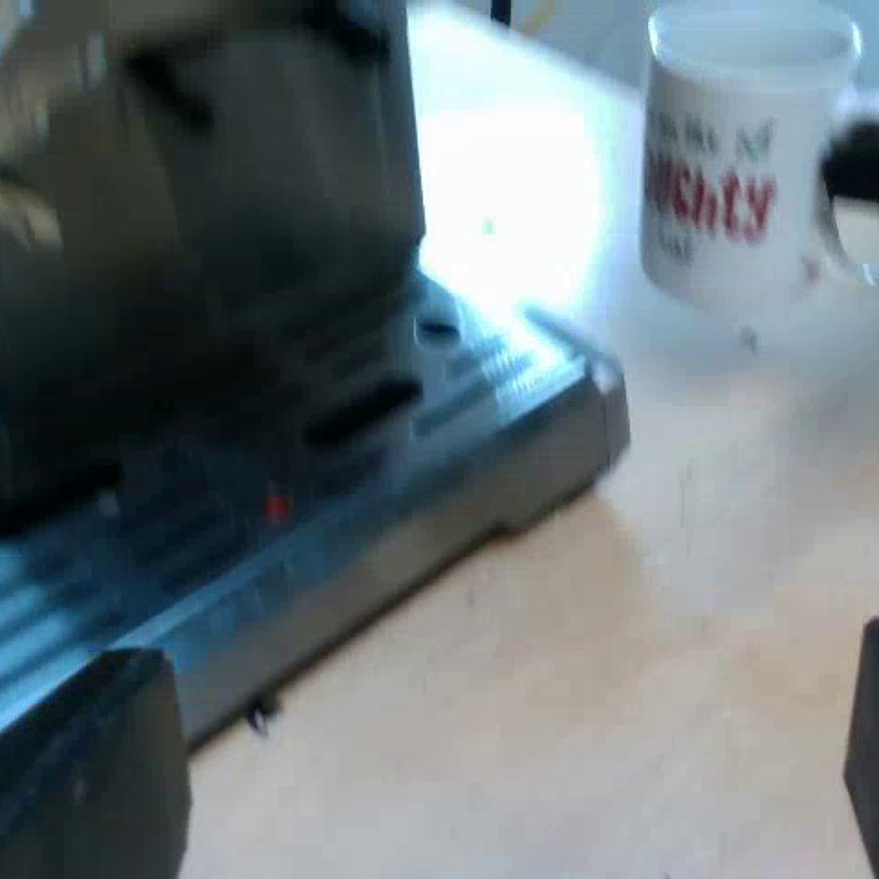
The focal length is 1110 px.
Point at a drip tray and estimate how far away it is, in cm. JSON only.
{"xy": [403, 429], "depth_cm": 41.6}
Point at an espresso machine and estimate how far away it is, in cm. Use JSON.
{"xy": [193, 420], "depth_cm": 41.4}
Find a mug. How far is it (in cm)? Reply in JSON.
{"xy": [749, 81], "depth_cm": 39.3}
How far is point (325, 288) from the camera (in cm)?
47.6
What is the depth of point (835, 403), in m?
0.535
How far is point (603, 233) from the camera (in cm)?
63.3
